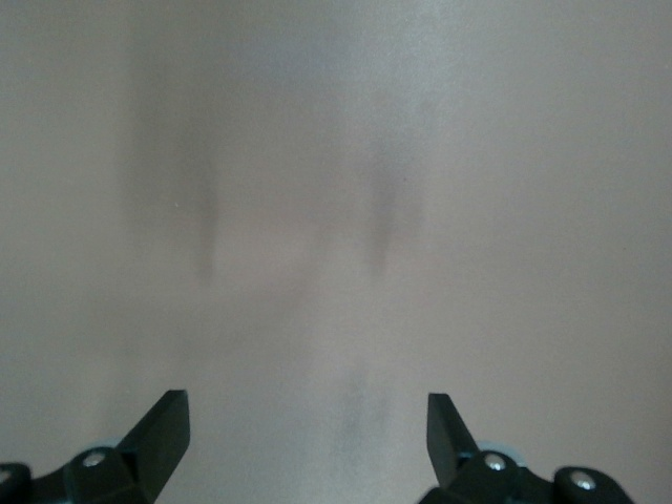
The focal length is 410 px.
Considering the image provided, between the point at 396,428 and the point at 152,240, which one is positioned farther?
the point at 396,428

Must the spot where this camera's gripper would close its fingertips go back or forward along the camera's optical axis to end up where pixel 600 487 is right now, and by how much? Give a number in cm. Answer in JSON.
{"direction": "back", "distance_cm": 7.1}

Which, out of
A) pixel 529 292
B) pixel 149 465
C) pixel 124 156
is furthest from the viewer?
pixel 529 292

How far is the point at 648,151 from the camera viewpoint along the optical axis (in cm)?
21.9

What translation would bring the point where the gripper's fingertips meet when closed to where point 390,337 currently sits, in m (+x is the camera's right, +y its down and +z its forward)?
(0.039, -0.014, 0.058)

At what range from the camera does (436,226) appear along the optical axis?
217 millimetres

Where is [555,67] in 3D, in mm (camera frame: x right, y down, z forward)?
(114, -97, 211)

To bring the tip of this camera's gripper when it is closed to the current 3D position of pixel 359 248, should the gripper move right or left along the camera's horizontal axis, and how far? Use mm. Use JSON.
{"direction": "right", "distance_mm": 22}

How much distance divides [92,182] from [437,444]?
0.647ft

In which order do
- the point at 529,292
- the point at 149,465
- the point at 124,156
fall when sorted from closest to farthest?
the point at 149,465, the point at 124,156, the point at 529,292

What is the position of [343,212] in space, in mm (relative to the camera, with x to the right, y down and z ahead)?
(3, -21, 213)

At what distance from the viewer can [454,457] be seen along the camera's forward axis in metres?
0.114

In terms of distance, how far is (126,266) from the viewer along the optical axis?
208 millimetres

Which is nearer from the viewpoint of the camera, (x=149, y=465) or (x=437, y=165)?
(x=149, y=465)

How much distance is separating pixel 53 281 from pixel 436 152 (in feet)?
0.685

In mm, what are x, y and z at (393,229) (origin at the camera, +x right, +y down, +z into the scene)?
(29, -13, 215)

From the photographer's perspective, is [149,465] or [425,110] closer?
[149,465]

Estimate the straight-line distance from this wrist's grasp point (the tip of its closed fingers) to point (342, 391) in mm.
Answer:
63

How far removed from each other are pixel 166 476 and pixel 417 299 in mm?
141

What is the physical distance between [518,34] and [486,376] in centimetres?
18.4

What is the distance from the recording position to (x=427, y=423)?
0.480 ft

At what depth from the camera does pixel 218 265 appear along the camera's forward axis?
211mm

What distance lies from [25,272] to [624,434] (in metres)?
0.343

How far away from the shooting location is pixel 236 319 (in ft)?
0.705

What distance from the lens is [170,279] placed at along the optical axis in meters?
0.210

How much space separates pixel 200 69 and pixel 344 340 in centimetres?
15.7

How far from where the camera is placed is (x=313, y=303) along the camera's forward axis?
0.217 meters
